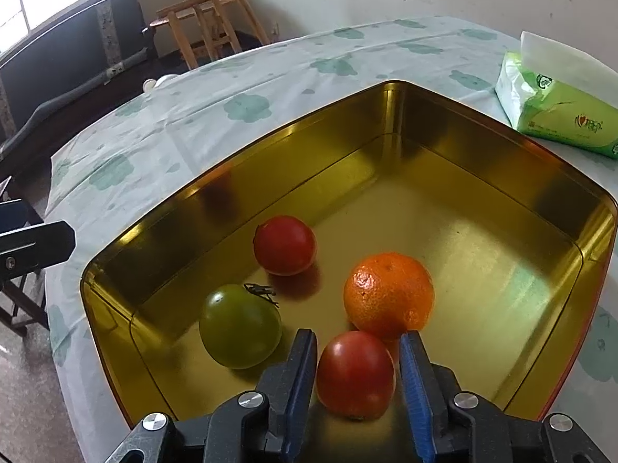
If you stood facing the lens, would the green tomato seen at (240, 333) be on your right compared to the orange seen at (389, 296)? Answer: yes
If sunlight bounced off a mirror at the red tomato seen at (285, 245) and landed on the orange seen at (389, 296), which way in the frame would the reflected light travel, left or right? Answer: right
Seen from the camera, is the motion right or left when the hand shifts sideways from where the green tomato seen at (240, 333) is to where the green tissue pack is? Answer: right
With sorted(objs, key=lambda o: -o.x), would the green tissue pack appear after or before a detection at the image's centre column? Answer: before
Which would a tape measure from the camera show a bigger reading for, the green tomato seen at (240, 333) or the green tissue pack? Answer: the green tissue pack
